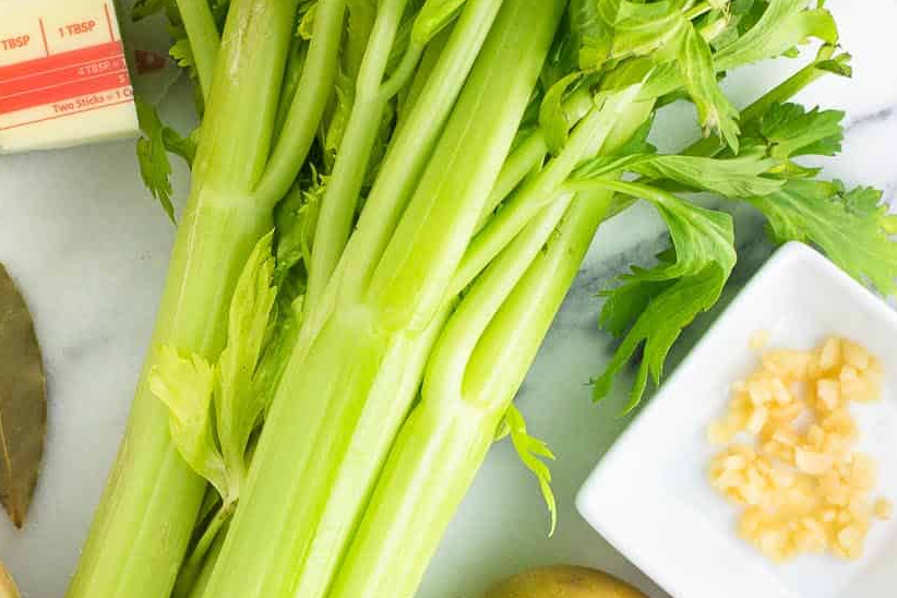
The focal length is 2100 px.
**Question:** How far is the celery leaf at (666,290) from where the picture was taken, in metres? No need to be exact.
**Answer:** Approximately 0.41 metres.

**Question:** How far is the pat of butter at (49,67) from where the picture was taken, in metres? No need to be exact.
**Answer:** Approximately 0.42 metres.

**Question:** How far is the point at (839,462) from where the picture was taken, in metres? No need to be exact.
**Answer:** Approximately 0.41 metres.

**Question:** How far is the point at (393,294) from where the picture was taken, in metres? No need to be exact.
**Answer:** Approximately 0.37 metres.

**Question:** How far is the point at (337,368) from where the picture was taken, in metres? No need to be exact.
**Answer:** Approximately 0.38 metres.

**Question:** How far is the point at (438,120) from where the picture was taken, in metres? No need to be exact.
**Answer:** Approximately 0.37 metres.

